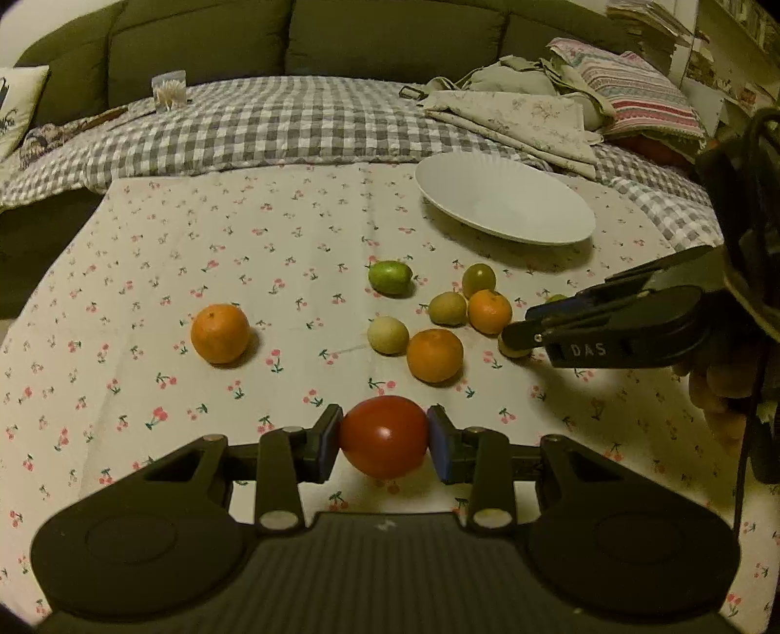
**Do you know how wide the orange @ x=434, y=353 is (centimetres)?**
About 3.6 cm, judging by the image.

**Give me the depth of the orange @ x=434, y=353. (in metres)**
0.220 m from the camera.

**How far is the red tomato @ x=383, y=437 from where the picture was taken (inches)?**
Roughly 5.0 in from the viewpoint.

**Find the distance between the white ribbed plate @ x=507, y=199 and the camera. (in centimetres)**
The white ribbed plate @ x=507, y=199 sits about 41.5 cm away.

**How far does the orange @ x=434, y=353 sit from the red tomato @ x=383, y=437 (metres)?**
Roughly 0.100 m in a straight line.

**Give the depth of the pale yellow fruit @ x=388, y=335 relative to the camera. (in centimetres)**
The pale yellow fruit @ x=388, y=335 sits about 23.7 cm away.

